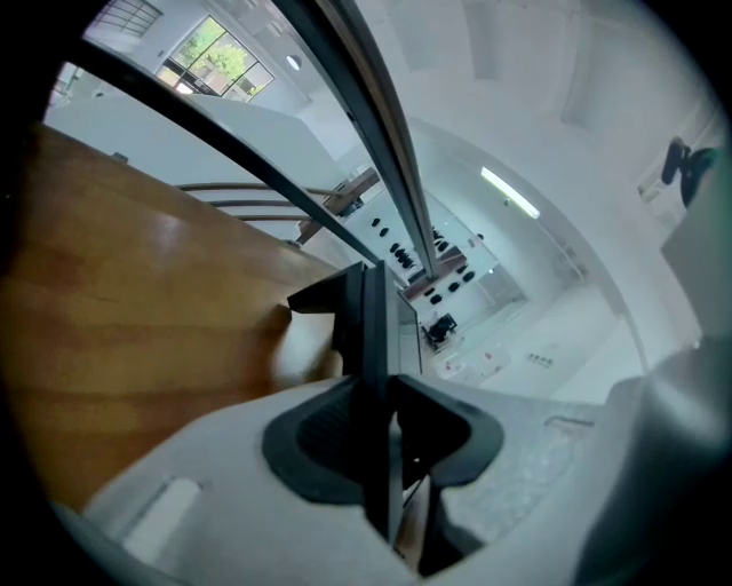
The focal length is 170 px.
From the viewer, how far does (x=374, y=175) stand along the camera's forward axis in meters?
1.787

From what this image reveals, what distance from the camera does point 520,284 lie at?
9.084ft

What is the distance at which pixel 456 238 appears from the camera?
336.8cm

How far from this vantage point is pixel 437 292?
3.349 meters

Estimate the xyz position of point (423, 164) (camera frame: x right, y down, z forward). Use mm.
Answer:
(1229, -3074, 3568)

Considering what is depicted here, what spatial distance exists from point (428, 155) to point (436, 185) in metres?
0.798

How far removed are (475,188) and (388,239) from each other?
234.8 centimetres

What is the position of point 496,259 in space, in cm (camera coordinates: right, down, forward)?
(247.7, -62.0, 299.8)

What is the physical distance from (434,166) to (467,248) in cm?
224.9

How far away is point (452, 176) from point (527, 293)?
10.051 feet

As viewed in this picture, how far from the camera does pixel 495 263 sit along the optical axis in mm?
3026

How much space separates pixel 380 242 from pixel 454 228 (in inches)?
67.31

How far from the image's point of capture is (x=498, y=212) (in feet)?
9.888

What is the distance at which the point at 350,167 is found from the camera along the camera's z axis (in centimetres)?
266.2

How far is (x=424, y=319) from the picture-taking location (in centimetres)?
338.1

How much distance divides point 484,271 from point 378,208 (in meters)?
2.877

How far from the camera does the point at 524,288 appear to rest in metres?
2.736

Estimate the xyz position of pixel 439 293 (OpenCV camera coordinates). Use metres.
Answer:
(1.334, 0.069, 3.328)

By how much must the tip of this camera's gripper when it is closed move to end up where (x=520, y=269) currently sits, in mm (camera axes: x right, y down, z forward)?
(2915, -462, 2680)
